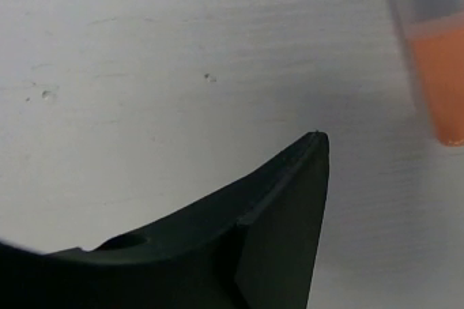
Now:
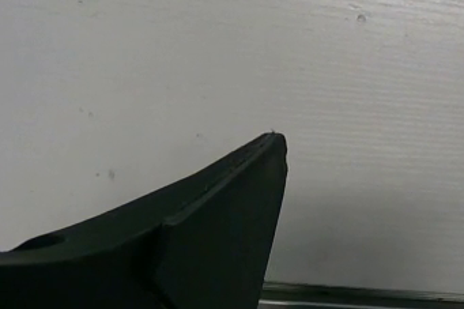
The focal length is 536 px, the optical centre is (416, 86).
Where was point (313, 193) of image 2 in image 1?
hidden
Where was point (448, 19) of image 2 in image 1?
[173, 71]
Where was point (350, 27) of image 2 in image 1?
[40, 110]
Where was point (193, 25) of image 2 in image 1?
out of view
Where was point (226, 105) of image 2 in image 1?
out of view
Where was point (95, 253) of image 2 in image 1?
on the gripper
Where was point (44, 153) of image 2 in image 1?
out of view
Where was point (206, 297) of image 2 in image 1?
on the gripper
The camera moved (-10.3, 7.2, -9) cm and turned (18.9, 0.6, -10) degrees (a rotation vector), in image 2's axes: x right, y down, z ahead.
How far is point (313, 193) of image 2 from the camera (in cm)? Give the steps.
In image 1: hidden, so can't triangulate
Estimated depth ~ 26.3 cm
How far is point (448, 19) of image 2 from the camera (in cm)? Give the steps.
In image 1: (173, 71)
Lens distortion: small
Corrected for the turn = (173, 71) rotated by (-18.9, -0.6, 10) degrees = (149, 207)
Disparity in x = 149 - 448 = -299 px
Pixels from centre = 149 - 416 = -267 px
Depth = (focal length * move right - pixels from centre * move ahead) / disparity = (536 * (-10.3) - (-267) * (-9)) / (-299) = (-5520.8 - 2403) / (-299) = -7923.8 / (-299) = 26.5 cm
